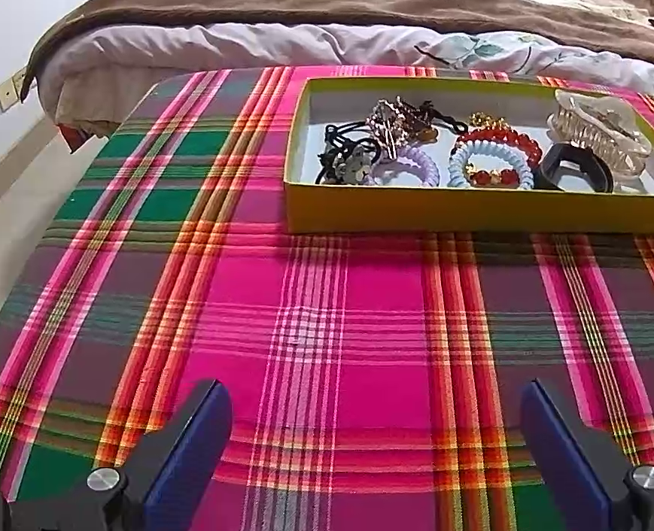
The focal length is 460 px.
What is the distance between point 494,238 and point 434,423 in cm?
12.3

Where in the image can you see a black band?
(573, 174)

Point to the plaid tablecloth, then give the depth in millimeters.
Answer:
(355, 335), 212 millimeters

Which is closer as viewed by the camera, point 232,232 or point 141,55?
point 232,232

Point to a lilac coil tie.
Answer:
(413, 170)

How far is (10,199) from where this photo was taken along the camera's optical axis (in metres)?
1.20

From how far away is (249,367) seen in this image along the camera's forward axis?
0.662 feet

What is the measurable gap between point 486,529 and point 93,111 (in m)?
0.84

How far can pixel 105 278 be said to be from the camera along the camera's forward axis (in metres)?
0.24

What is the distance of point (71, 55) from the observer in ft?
2.17

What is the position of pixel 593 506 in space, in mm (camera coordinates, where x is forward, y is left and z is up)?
(65, -47, -44)

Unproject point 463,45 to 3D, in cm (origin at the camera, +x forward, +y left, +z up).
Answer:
(64.3, -20.7, 34.6)

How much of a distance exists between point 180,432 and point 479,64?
0.70m

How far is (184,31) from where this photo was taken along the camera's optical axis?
0.67 meters

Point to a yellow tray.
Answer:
(491, 215)

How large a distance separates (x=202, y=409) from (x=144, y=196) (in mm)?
237

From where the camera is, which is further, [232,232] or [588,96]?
[588,96]

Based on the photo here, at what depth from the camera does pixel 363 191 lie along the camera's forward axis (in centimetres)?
23.8

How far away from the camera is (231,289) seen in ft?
0.77

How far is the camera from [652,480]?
63 mm

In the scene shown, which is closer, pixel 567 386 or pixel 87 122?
pixel 567 386
